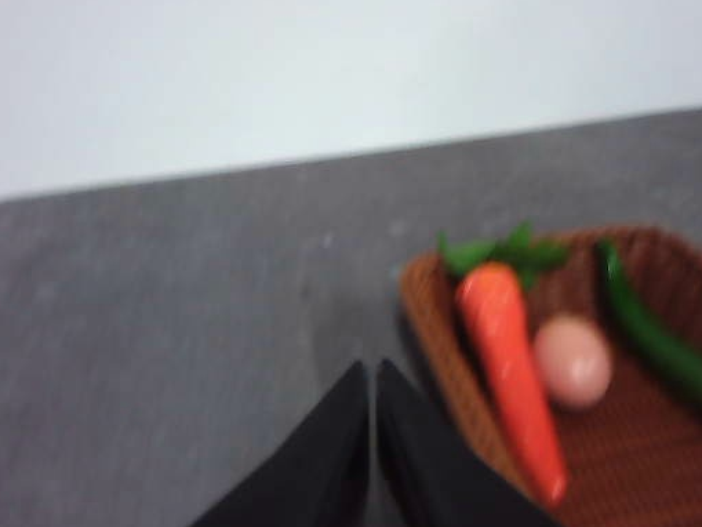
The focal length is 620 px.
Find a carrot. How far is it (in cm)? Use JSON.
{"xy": [490, 294], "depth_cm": 37.3}
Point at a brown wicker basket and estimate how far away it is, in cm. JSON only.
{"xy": [661, 482], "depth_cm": 31.6}
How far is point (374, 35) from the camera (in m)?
0.69
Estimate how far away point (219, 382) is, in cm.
42.2
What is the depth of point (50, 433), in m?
0.39
